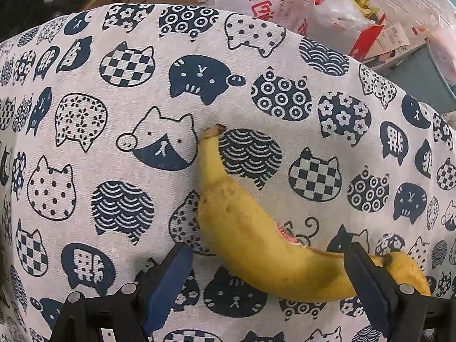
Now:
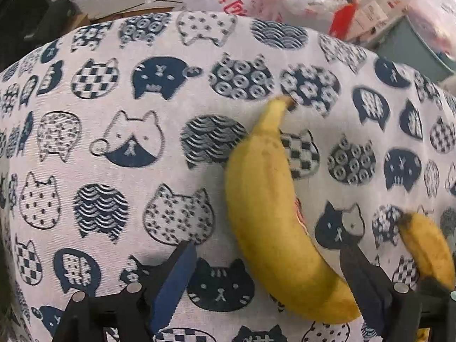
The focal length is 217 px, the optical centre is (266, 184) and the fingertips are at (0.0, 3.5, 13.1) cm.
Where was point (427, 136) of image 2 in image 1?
[435, 173]
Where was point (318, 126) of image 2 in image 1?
[345, 155]
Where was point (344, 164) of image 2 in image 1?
[361, 192]
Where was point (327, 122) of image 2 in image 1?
[354, 152]
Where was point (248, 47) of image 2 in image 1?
[292, 64]
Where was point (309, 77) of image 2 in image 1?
[345, 106]
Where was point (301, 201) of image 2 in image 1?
[319, 223]
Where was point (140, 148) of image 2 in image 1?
[172, 150]
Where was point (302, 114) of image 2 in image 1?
[333, 141]
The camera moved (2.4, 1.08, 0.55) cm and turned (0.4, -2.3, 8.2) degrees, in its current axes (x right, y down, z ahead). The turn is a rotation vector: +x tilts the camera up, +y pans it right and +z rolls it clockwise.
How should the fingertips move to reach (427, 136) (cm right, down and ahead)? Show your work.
In image 1: (435, 173)
Lens distortion: too large to triangulate
Depth by eye ≈ 15.8 cm
Right of the camera ≈ 15.1 cm
Down from the camera ≈ -4.6 cm
Offset = (right, down, depth) - fingertips = (15.1, -4.6, 15.8) - (0.0, 3.5, 13.1) = (15.1, -8.1, 2.7) cm
Would the fingertips close on that exact spot? no
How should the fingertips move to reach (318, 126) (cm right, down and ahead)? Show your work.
In image 1: (345, 155)
Lens distortion: small
With the camera's turn undone = (345, 155) rotated by (-0.4, 2.3, -8.2) degrees = (350, 144)
Shift in x = 350 - 318 = 32 px
Pixels from centre = 350 - 266 = 84 px
Depth = (focal length · move right - pixels from centre · move ahead) / shift = (217 · 2.4 - 84 · 0.55) / 32 = (520.8 - 46.2) / 32 = 474.6 / 32 = 14.8 cm
Right of the camera ≈ 3.7 cm
Down from the camera ≈ -4.1 cm
Offset = (right, down, depth) - fingertips = (3.7, -4.1, 14.8) - (0.0, 3.5, 13.1) = (3.7, -7.6, 1.7) cm
Would the fingertips close on that exact spot? no
